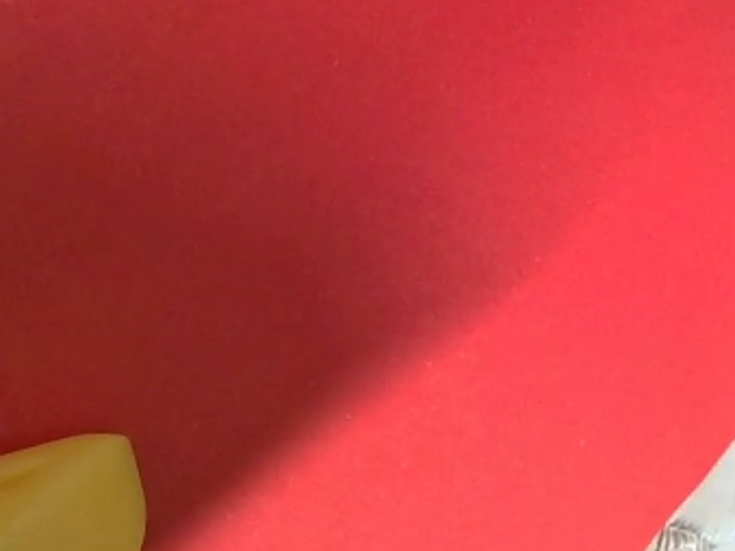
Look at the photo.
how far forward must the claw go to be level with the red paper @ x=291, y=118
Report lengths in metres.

Around 0.021 meters to go.

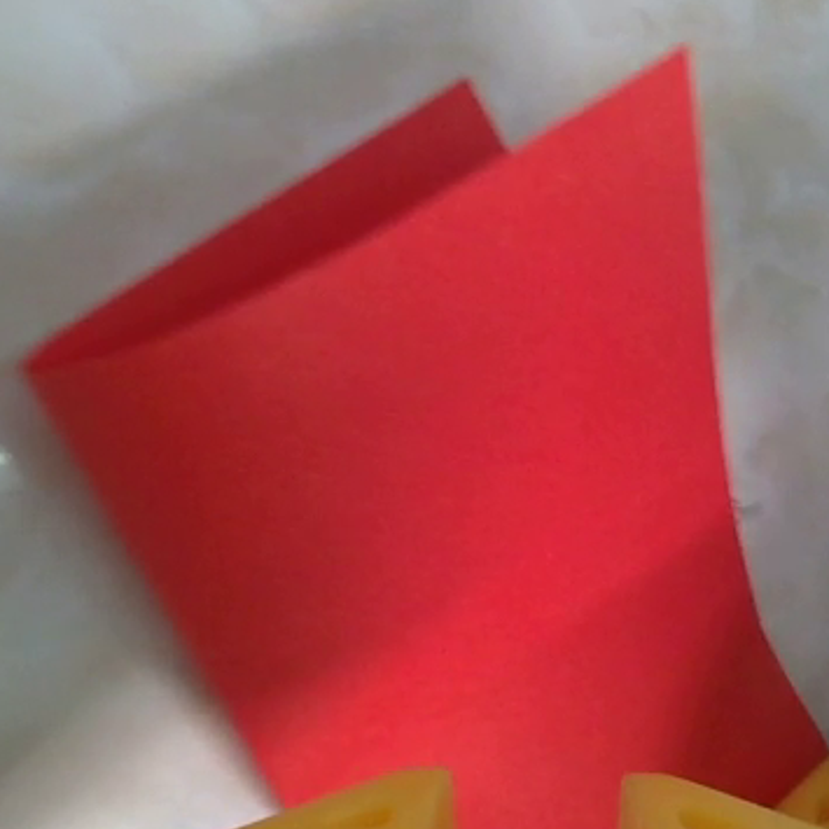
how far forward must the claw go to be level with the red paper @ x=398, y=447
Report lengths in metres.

Around 0.053 meters to go.

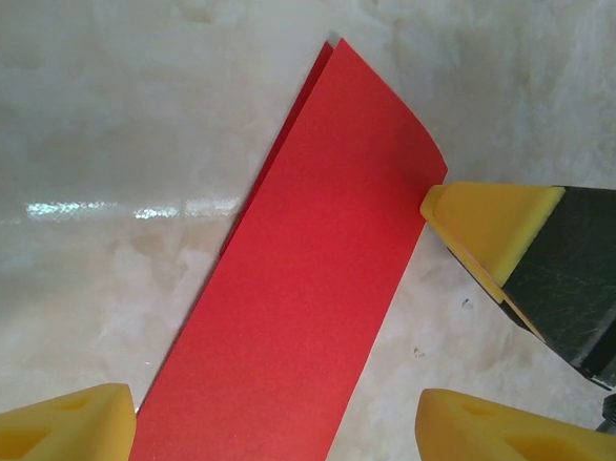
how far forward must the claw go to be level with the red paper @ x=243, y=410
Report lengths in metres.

Around 0.054 meters to go.

